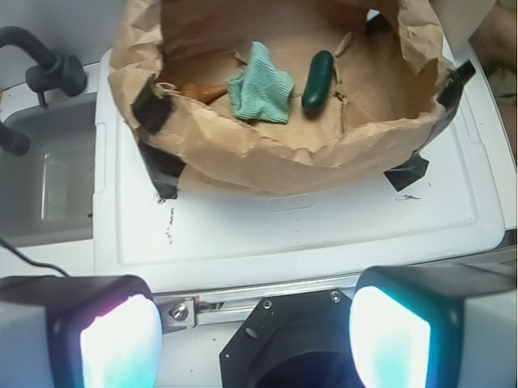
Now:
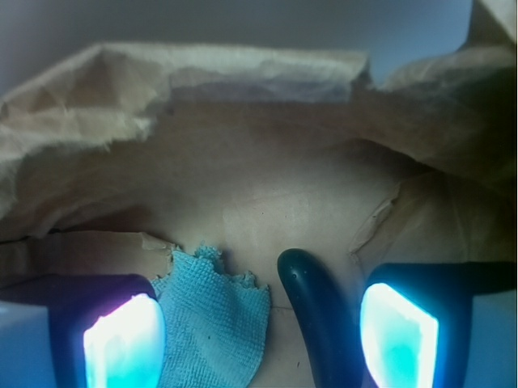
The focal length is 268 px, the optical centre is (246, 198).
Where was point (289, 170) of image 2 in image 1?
[304, 32]
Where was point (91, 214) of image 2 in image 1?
[194, 51]
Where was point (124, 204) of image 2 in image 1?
[215, 46]
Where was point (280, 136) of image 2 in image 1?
[302, 13]
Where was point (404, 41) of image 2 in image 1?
out of view
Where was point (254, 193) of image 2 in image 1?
[287, 42]
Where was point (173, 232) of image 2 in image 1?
[244, 59]
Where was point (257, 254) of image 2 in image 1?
[289, 68]
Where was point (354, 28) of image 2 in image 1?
out of view
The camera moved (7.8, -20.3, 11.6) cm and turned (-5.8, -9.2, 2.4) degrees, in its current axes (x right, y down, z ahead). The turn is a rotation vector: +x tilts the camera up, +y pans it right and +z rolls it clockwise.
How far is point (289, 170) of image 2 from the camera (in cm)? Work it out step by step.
Same point in image 1: (304, 32)
Lens distortion: too large to triangulate
Depth by eye ~ 14.1 cm
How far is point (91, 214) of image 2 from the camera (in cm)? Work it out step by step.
Same point in image 1: (194, 51)
Lens distortion: small
Without the rotation = (194, 51) rotated by (5.8, 9.2, -2.4) degrees = (229, 19)
Parallax in y = 19 - 214 = -195 px
Pixels from centre = 19 - 198 = -179 px
Depth = (focal length * move down - pixels from centre * move ahead) / parallax = (268 * (-20.3) - (-179) * 11.6) / (-195) = (-5440.4 - (-2076.4)) / (-195) = -3364 / (-195) = 17.3 cm
